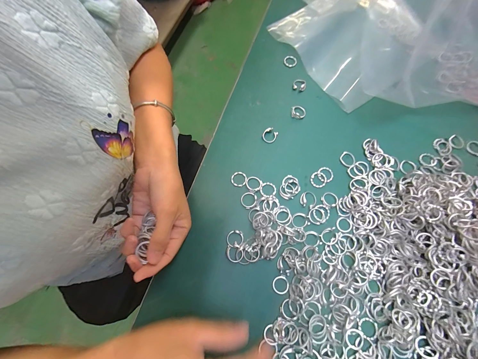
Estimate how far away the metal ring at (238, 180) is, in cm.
31.6
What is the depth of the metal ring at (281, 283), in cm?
27.5
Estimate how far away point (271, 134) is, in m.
0.34
